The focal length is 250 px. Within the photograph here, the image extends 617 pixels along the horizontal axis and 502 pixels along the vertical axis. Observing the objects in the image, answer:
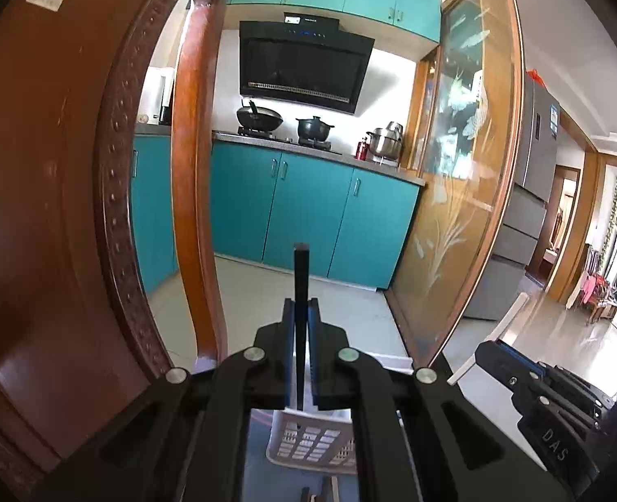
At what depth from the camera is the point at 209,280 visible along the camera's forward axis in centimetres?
24.4

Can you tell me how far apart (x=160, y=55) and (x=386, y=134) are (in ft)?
5.567

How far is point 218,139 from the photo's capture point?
4.389 ft

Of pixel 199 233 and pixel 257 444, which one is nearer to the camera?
pixel 199 233

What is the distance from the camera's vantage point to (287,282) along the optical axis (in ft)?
5.124

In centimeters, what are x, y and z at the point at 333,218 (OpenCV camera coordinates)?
(15.0, -19.8, 150.8)

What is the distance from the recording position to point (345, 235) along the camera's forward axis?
1.545 meters

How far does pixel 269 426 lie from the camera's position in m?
0.287

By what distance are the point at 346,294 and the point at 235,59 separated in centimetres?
200.8

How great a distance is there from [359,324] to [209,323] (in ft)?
3.901

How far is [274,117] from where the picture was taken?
147.0 centimetres

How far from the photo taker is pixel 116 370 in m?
0.114

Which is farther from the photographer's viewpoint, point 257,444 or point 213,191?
point 213,191

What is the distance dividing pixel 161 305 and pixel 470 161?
163.2 cm

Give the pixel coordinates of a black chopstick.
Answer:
[301, 283]

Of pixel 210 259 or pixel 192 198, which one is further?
pixel 210 259

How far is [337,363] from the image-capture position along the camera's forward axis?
0.254ft

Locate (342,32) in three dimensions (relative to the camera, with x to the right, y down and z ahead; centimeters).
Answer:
(23.8, -142.1, 116.5)
